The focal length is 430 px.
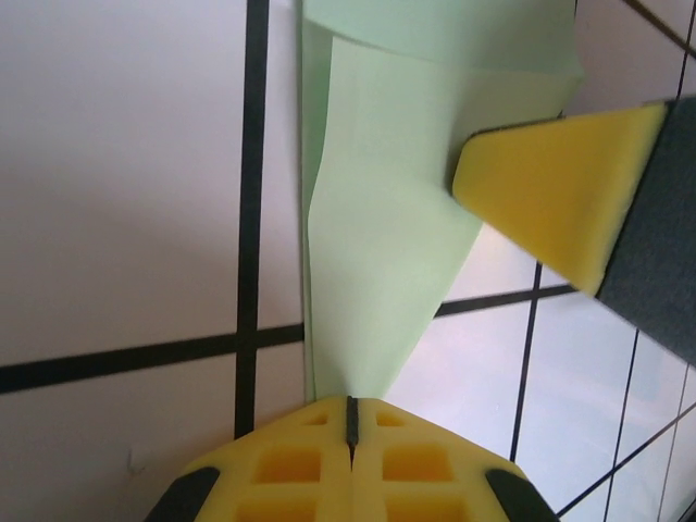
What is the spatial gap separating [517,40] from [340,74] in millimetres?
60

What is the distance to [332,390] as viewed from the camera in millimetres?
93

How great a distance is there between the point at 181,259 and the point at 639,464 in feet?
0.928

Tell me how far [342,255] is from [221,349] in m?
0.030

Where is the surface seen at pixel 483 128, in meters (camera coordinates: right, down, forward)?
(0.035, -0.034, 0.109)

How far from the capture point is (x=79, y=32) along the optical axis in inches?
2.22

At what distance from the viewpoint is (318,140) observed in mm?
81

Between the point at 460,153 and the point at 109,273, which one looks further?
the point at 460,153

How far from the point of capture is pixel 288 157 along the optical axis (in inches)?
3.07

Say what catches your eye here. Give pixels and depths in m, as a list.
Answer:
- paper (386,250): 0.096 m

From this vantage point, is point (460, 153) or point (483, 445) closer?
point (460, 153)

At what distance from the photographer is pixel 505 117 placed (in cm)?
11.4

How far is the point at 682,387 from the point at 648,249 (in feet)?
0.867

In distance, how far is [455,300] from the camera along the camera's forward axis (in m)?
0.114

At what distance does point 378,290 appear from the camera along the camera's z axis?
0.317 ft

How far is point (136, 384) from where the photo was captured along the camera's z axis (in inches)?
2.68

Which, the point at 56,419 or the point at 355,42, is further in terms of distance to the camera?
the point at 355,42

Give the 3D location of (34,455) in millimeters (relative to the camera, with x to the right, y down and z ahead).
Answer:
(-45, 27, 61)
